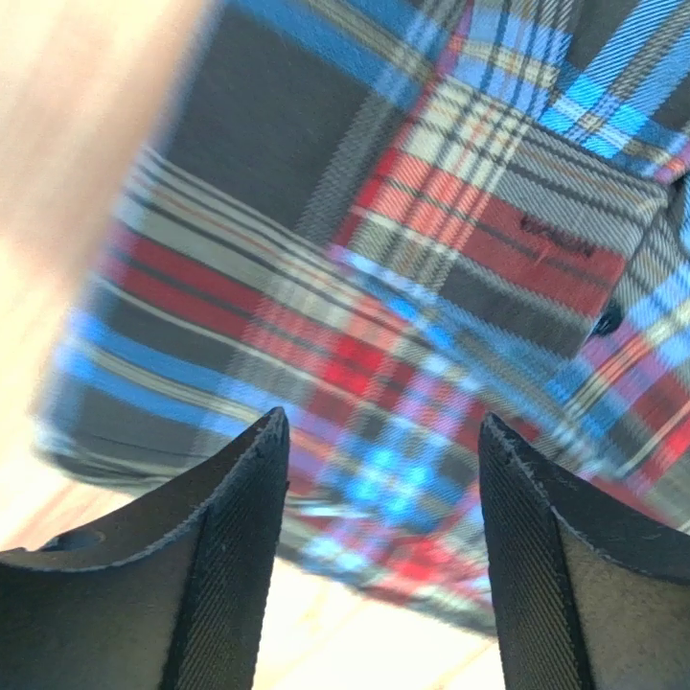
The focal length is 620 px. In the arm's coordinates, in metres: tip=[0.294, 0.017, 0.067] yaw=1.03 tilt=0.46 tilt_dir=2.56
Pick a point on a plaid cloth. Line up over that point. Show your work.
Plaid cloth: at (601, 218)
Going straight down, the gripper lands at: (381, 335)
Error right in the image ≈ 0.067 m
Error up in the image ≈ 0.038 m
Image right, in the arm's axes = (cos(yaw), sin(yaw)) = (cos(1.03), sin(1.03)) = (0.515, 0.857)
Image up, in the arm's axes = (-sin(yaw), cos(yaw)) = (-0.857, 0.515)
Move = error right · image right + error up · image up = 0.067 · (0.515, 0.857) + 0.038 · (-0.857, 0.515) = (0.002, 0.077) m
Target = tip + move = (0.294, 0.017) + (0.002, 0.077) = (0.296, 0.094) m
Distance to move = √(0.002² + 0.077²) = 0.077 m
Already lined up (within 0.02 m)? 0.077 ≥ 0.02, so no
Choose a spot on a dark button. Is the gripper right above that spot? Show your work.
Dark button: at (609, 319)
Going straight down, the gripper lands at: (381, 335)
Error right in the image ≈ 0.075 m
Error up in the image ≈ 0.004 m
Image right, in the arm's axes = (cos(yaw), sin(yaw)) = (cos(1.03), sin(1.03)) = (0.515, 0.857)
Image up, in the arm's axes = (-sin(yaw), cos(yaw)) = (-0.857, 0.515)
Move = error right · image right + error up · image up = 0.075 · (0.515, 0.857) + 0.004 · (-0.857, 0.515) = (0.035, 0.066) m
Target = tip + move = (0.294, 0.017) + (0.035, 0.066) = (0.329, 0.083) m
Distance to move = √(0.035² + 0.066²) = 0.075 m
Lined up (within 0.02 m)? 0.075 ≥ 0.02, so no
